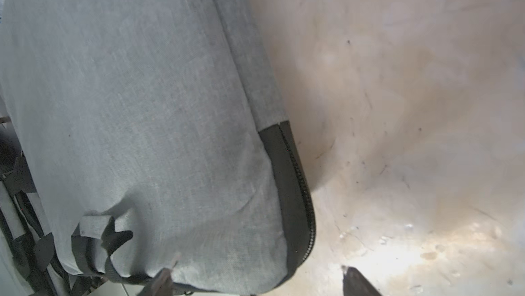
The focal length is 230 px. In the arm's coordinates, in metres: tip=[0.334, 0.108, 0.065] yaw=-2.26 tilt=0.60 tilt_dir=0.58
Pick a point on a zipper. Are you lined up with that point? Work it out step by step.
Zipper: at (306, 198)
Where the gripper would land if it went straight down: (274, 250)
Gap right in the picture ≈ 0.006 m
Gap up in the picture ≈ 0.016 m
Picture right, in the arm's axes = (cos(yaw), sin(yaw)) = (cos(-2.26), sin(-2.26)) = (-0.636, -0.772)
Picture up, in the arm's axes = (-sin(yaw), cos(yaw)) = (0.772, -0.636)
Move = gap right × picture right + gap up × picture up = 0.006 × (-0.636, -0.772) + 0.016 × (0.772, -0.636) = (0.009, -0.015) m
New position = tip + move = (0.334, 0.108) + (0.009, -0.015) = (0.343, 0.093) m
Length of the move = √(0.009² + (-0.015)²) = 0.017 m
Lined up (within 0.02 m)? 0.017 < 0.02, so yes
